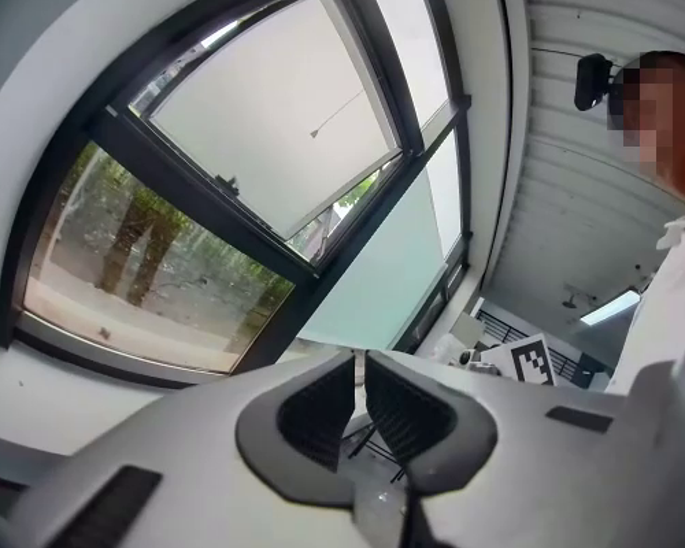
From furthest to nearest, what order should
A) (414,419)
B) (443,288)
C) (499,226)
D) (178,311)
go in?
(443,288) > (499,226) > (178,311) > (414,419)

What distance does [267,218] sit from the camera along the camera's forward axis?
947 millimetres

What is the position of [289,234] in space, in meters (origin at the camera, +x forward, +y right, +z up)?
(1.030, -0.271, 0.196)

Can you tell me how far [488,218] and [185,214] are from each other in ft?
8.21

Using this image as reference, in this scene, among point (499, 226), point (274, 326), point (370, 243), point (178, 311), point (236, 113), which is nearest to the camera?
point (236, 113)

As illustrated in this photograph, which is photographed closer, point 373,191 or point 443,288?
point 373,191

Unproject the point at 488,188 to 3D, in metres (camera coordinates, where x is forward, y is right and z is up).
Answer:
(1.549, 1.350, 0.777)

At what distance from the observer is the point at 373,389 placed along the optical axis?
101mm

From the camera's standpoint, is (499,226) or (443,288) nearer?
(499,226)

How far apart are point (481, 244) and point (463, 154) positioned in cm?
146.9

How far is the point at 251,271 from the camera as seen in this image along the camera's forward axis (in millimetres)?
856

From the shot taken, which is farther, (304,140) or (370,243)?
(370,243)

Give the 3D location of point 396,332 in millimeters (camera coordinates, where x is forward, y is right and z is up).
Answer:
(2262, 602, -666)

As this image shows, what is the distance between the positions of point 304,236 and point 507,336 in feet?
15.91

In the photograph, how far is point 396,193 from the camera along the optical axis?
0.91 metres

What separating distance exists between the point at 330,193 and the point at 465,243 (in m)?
2.11

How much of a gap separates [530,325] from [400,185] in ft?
15.97

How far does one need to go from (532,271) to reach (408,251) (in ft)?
7.89

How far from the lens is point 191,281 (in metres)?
0.70

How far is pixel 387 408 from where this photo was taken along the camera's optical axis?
0.293ft

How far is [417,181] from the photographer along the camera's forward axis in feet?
3.87

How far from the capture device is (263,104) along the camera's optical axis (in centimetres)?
59.8

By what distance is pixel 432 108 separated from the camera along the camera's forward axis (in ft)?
3.24
